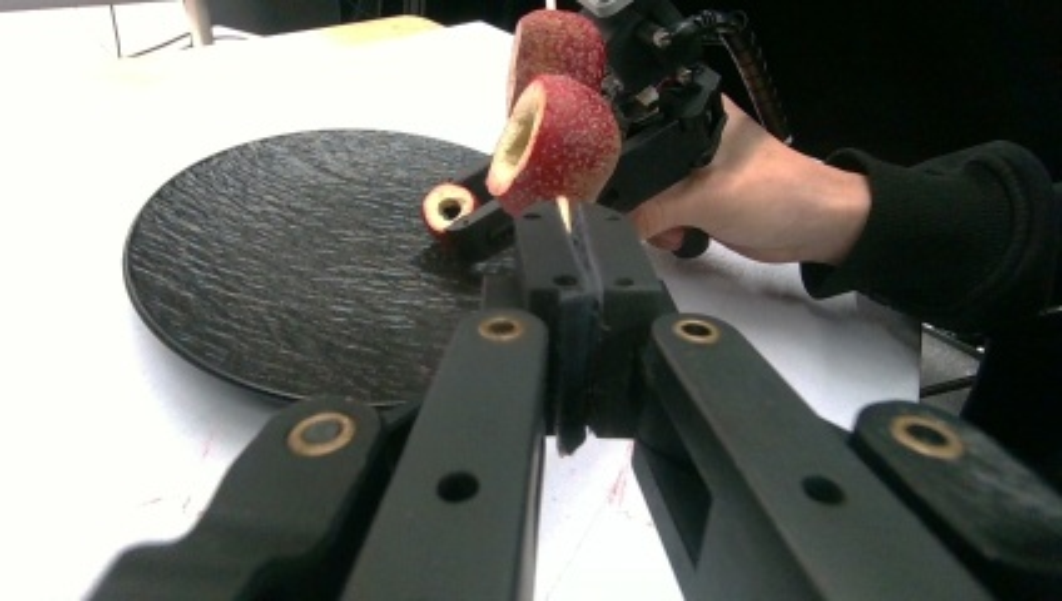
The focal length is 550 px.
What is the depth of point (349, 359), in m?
0.209
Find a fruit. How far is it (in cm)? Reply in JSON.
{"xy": [447, 204], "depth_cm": 27.0}
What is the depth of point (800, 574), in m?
0.045
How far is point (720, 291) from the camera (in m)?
0.318
